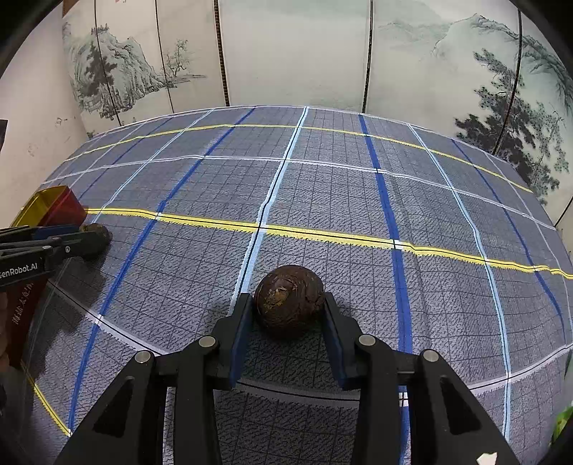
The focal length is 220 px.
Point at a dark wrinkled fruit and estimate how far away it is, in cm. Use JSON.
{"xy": [289, 296], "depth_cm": 10.2}
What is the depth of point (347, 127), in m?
0.305
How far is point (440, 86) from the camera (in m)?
0.412
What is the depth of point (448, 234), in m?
0.158
